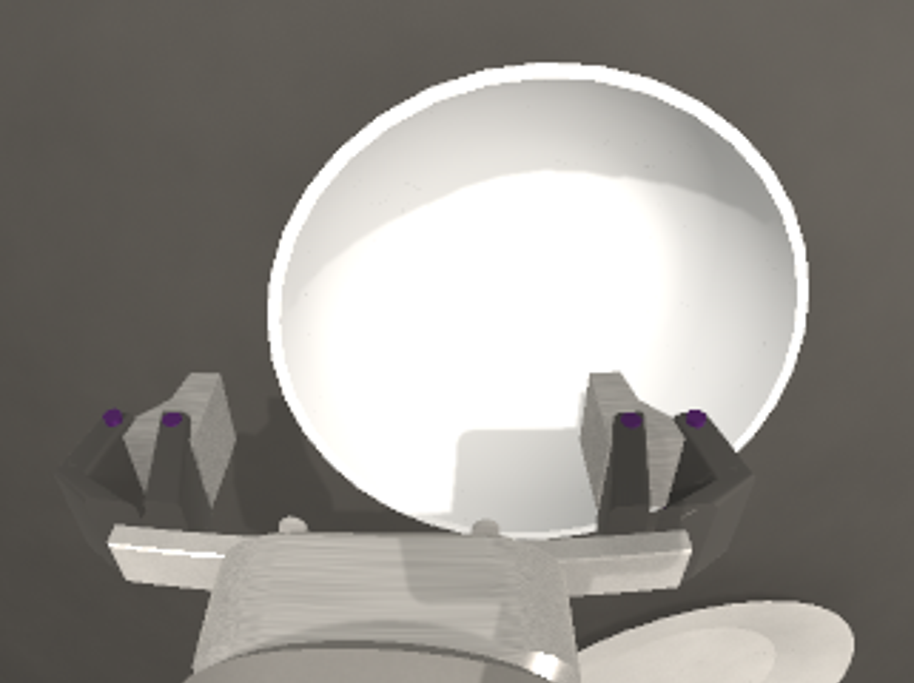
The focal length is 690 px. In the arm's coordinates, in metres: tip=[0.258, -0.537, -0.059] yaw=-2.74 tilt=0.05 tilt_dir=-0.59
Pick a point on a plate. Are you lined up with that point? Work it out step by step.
Plate: pixel (710, 681)
Going straight down, the gripper lands at: (413, 330)
Error right in the image ≈ 0.144 m
Error up in the image ≈ -0.216 m
Image right, in the arm's axes = (cos(yaw), sin(yaw)) = (cos(-2.74), sin(-2.74)) = (-0.920, -0.391)
Image up, in the arm's axes = (-sin(yaw), cos(yaw)) = (0.391, -0.920)
Move = error right × image right + error up × image up = 0.144 × (-0.920, -0.391) + (-0.216) × (0.391, -0.920) = (-0.217, 0.142) m
Target = tip + move = (0.258, -0.537) + (-0.217, 0.142) = (0.041, -0.395) m
Distance to move = √((-0.217)² + 0.142²) = 0.259 m
Lined up (within 0.02 m)? 0.259 ≥ 0.02, so no
